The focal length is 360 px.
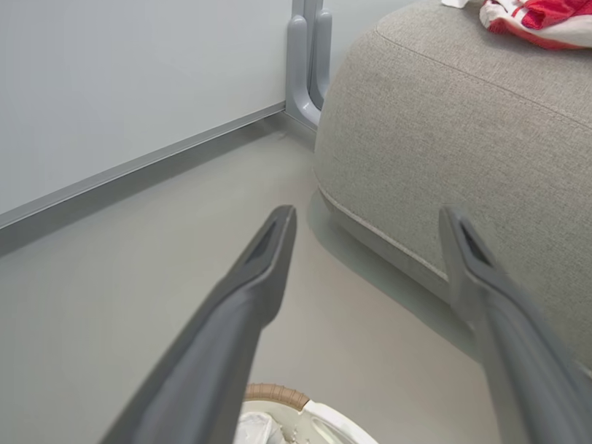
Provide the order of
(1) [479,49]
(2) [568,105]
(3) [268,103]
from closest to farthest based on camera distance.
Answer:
(2) [568,105] < (1) [479,49] < (3) [268,103]

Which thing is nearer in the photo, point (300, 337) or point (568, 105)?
point (568, 105)

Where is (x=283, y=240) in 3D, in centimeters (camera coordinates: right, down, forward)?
(-0.3, 0.5, 9.2)

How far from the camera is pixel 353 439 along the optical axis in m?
0.250

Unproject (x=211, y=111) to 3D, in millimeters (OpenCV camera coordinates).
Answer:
(-137, -184, 600)

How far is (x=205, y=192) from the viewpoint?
629 mm

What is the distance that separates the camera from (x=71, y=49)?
41.7 centimetres

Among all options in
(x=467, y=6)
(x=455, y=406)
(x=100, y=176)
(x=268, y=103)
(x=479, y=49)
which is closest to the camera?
(x=479, y=49)

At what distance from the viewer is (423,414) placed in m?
0.410

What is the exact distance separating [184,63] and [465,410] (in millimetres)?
593

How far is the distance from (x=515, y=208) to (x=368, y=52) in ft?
0.716

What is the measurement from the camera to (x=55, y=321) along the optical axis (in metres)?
0.472

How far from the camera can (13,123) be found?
0.425 metres

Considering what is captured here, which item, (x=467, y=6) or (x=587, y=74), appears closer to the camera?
(x=587, y=74)

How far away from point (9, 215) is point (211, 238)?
0.794ft

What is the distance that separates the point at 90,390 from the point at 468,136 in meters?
0.471

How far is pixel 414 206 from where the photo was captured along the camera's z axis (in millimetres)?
373

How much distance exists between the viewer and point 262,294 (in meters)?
0.081

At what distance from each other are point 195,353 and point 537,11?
365 millimetres

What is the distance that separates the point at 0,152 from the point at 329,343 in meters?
0.441

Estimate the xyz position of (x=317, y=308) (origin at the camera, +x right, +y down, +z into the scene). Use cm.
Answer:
(3.1, 11.8, 49.7)

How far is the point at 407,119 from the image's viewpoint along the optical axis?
1.092 ft

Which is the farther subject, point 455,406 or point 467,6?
point 455,406
